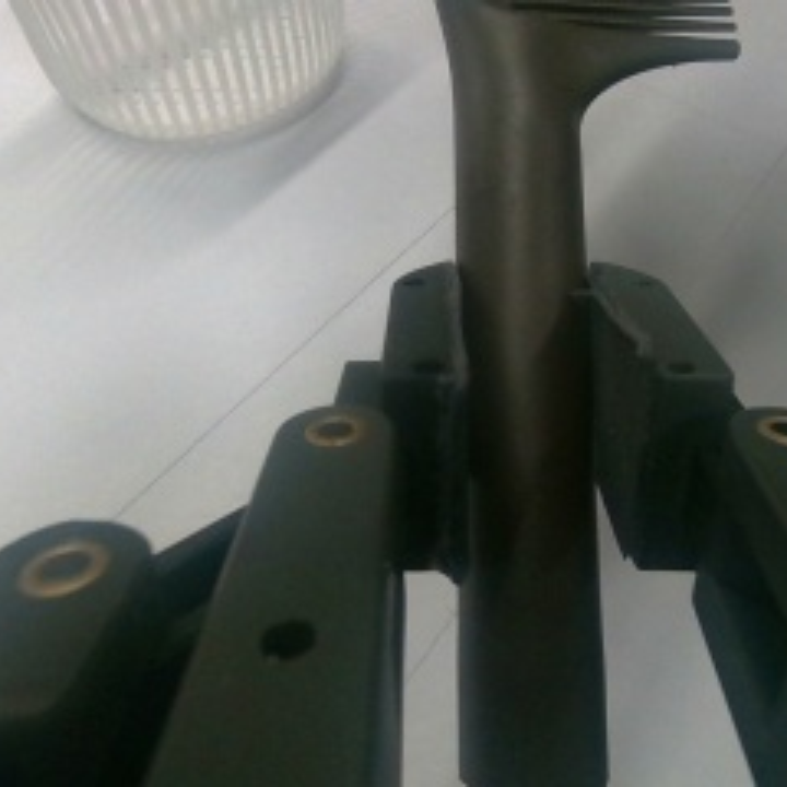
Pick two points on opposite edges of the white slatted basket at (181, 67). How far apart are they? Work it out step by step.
Actual size ≈ 11.0 cm
Opposite edges: (47, 70), (336, 70)
Apparent size = 336 - 47 = 289 px
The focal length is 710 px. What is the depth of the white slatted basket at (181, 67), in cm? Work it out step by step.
Depth = focal length × actual size / apparent size = 710 × 11.0 / 289 = 27.0 cm
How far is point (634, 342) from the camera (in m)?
0.089
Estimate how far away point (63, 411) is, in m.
0.217
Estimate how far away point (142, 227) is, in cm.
25.9
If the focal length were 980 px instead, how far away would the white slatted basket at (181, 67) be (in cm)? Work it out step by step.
Depth = focal length × actual size / apparent size = 980 × 11.0 / 289 = 37.3 cm
